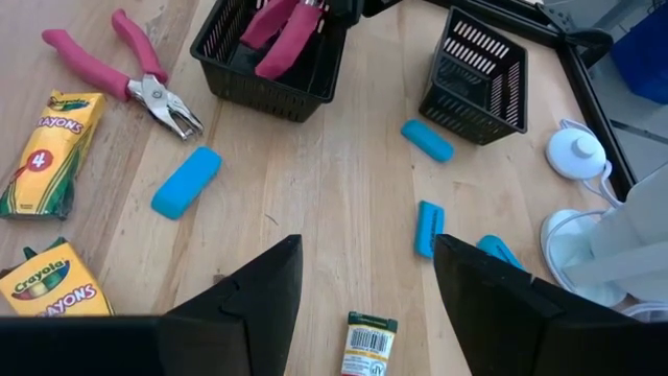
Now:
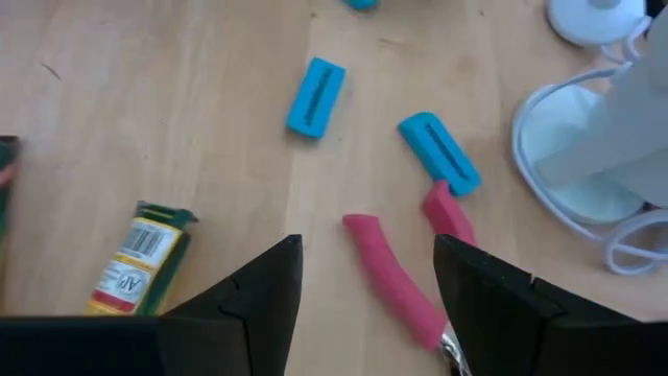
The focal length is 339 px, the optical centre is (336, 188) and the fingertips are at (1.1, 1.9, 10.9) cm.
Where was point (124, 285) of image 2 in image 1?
[375, 372]
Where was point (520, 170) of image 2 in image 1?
[552, 272]
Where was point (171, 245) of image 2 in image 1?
[391, 344]
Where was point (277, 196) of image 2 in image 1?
[418, 300]
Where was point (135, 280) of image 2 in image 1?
[380, 368]
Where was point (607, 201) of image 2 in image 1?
[609, 295]
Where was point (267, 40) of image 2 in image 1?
[389, 187]
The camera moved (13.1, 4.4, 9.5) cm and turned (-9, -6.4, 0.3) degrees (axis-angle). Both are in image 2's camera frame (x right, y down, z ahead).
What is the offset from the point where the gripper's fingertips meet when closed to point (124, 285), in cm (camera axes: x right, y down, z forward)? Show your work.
Match in image 1: (375, 372)
Lens distortion: small
Without the rotation = (375, 372) rotated by (9, 6.4, -0.3) degrees = (411, 310)
Disparity in x = 411 - 124 = 287 px
Pixels from centre = 411 - 336 = 75 px
Depth = (focal length × move right - pixels from centre × move ahead) / disparity = (339 × 13.1 - 75 × 9.5) / 287 = (4440.9 - 712.5) / 287 = 3728.4 / 287 = 13.0 cm
Right of the camera = (x - centre x) × depth / focal length = (124 - 336) × 13.0 / 339 = -8.1 cm
Down from the camera = (y - centre y) × depth / focal length = (285 - 188) × 13.0 / 339 = 3.7 cm
Offset = (right, down, depth) - fingertips = (-8.1, 3.7, 13.0) - (1.1, 1.9, 10.9) = (-9.2, 1.8, 2.1) cm
Is that point where the fingertips would close? no
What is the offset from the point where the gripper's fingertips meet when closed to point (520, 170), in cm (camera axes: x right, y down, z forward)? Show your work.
Match in image 1: (552, 272)
Lens distortion: small
Without the rotation = (552, 272) rotated by (9, 6.4, -0.3) degrees = (603, 220)
Disparity in x = 603 - 520 = 83 px
Pixels from centre = 603 - 336 = 267 px
Depth = (focal length × move right - pixels from centre × move ahead) / disparity = (339 × 13.1 - 267 × 9.5) / 83 = (4440.9 - 2536.5) / 83 = 1904.4 / 83 = 22.9 cm
Right of the camera = (x - centre x) × depth / focal length = (520 - 336) × 22.9 / 339 = 12.4 cm
Down from the camera = (y - centre y) × depth / focal length = (170 - 188) × 22.9 / 339 = -1.2 cm
Offset = (right, down, depth) - fingertips = (12.4, -1.2, 22.9) - (1.1, 1.9, 10.9) = (11.3, -3.1, 12.0) cm
Is that point where the fingertips would close? no
